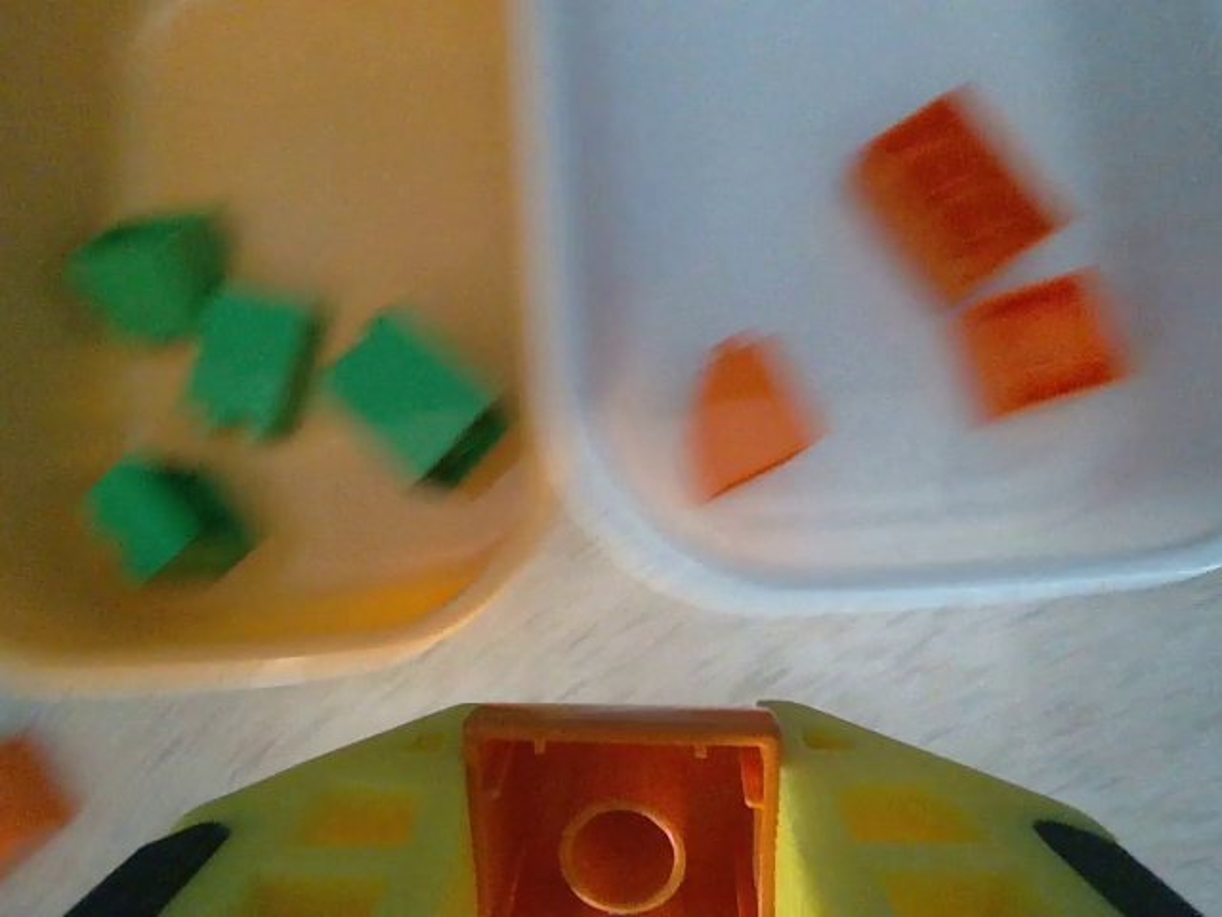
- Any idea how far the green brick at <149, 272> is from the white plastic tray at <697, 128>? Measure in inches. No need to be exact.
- ~7 in
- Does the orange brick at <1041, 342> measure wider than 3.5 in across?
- no
